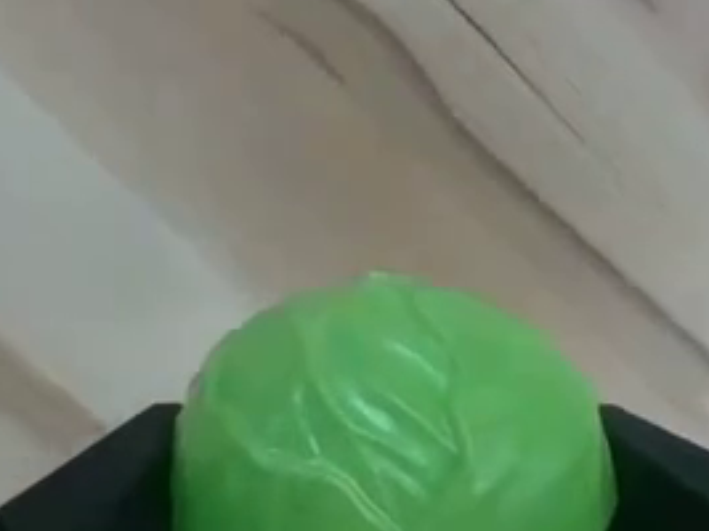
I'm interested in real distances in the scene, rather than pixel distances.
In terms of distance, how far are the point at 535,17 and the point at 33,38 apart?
3.82 inches

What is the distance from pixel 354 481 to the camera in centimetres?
7.7

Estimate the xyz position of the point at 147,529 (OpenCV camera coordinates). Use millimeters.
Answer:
(-20, 25, 80)

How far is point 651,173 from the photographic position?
171mm

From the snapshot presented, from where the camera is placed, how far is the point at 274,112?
0.171 meters

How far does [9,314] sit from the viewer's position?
0.593 ft

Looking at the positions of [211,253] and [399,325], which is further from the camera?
[211,253]

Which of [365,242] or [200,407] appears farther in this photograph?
[365,242]

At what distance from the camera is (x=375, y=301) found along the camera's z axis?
0.087 meters

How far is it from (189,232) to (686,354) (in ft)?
0.342

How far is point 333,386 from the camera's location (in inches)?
3.16

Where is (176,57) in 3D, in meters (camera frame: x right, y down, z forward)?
(-0.035, -0.040, 0.169)

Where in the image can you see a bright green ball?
(396, 516)

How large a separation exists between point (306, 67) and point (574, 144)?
5.4 cm

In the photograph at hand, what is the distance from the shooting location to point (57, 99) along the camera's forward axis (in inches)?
6.74

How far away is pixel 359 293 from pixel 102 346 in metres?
0.108

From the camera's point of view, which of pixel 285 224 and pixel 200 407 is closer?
pixel 200 407

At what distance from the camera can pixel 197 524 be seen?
0.083 m
